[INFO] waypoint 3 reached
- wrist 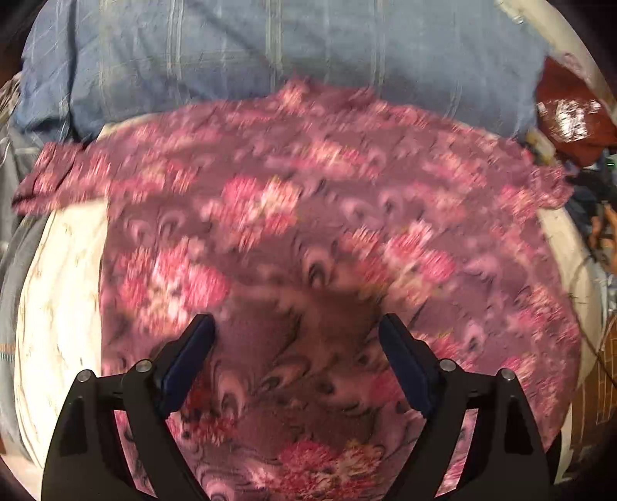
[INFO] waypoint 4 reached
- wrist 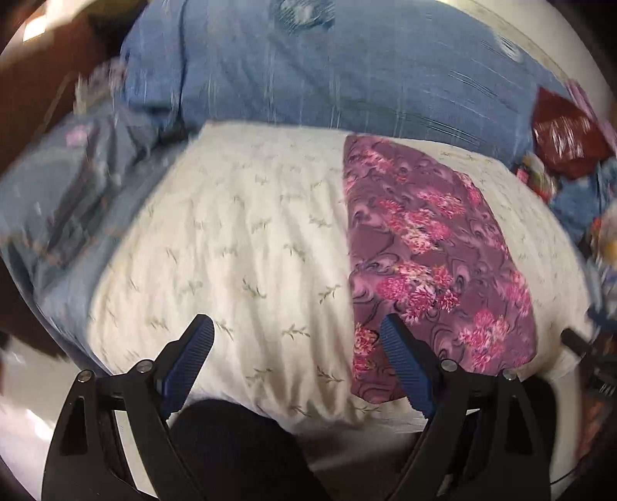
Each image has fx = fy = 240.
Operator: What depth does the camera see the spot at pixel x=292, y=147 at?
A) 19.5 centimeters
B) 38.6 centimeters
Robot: B)
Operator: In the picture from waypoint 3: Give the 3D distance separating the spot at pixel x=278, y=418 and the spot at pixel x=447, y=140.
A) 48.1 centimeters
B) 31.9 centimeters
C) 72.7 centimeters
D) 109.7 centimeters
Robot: B)
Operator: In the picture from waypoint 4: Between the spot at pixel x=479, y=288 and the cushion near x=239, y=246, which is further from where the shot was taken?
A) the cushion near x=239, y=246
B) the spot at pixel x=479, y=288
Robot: A)
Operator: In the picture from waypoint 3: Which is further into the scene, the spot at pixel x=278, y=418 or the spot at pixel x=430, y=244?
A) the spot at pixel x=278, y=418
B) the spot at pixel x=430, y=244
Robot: B)
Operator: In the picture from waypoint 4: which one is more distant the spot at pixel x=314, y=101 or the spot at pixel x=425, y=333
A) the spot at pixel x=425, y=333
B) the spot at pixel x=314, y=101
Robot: B)
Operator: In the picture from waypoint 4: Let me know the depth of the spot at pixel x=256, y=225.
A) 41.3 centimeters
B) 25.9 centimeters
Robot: B)
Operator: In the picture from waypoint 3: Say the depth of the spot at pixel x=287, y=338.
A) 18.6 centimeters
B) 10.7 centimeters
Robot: B)
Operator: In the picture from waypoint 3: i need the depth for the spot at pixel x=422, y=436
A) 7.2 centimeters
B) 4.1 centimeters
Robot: B)
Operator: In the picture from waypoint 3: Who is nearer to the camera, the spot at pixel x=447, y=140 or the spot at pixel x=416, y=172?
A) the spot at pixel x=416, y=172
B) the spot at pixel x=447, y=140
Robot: A)
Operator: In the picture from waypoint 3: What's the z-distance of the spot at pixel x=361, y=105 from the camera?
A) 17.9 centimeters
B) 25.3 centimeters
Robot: B)
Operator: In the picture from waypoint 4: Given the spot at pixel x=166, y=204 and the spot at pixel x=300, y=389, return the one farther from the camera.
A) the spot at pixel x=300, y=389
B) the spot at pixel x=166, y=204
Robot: B)
